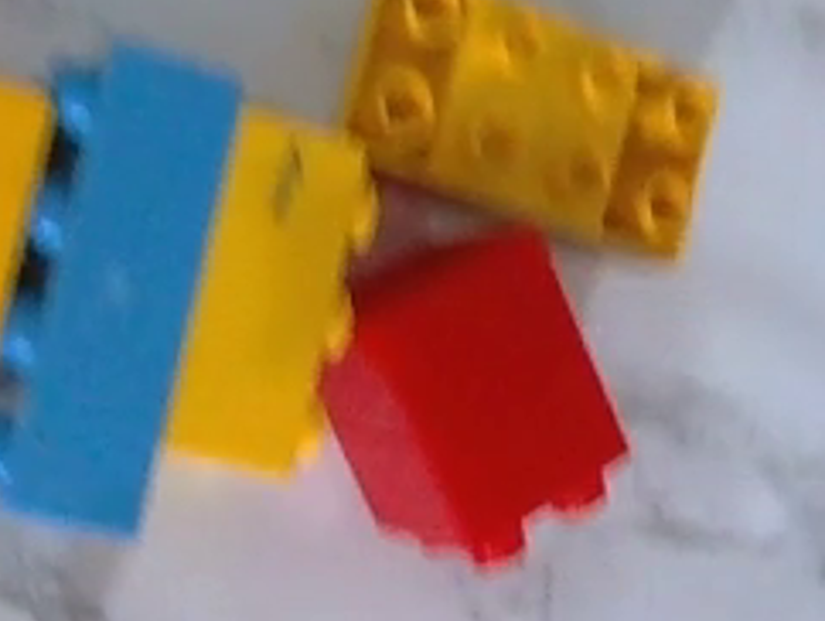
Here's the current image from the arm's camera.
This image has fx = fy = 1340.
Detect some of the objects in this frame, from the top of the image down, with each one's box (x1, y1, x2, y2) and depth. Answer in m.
- yellow toy block: [167, 109, 378, 474]; 0.182 m
- red toy block: [320, 229, 627, 566]; 0.191 m

